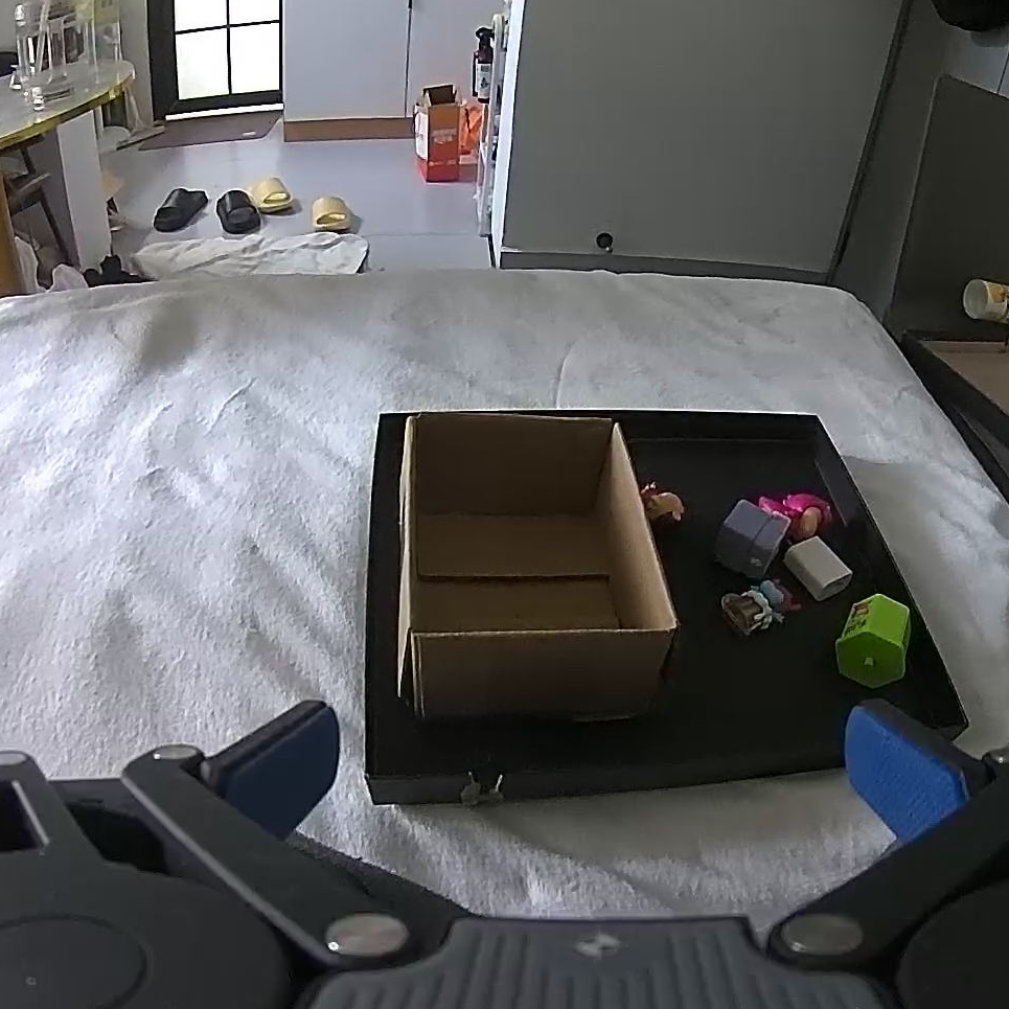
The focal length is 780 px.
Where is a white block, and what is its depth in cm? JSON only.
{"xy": [818, 568], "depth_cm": 59.3}
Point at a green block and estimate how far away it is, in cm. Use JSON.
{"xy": [873, 641], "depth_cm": 51.6}
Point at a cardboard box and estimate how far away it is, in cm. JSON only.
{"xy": [528, 566], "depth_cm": 55.5}
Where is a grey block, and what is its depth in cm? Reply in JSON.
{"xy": [753, 536], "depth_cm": 57.5}
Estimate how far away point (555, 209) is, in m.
1.81
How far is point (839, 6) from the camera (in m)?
1.49
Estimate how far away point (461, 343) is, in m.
0.81
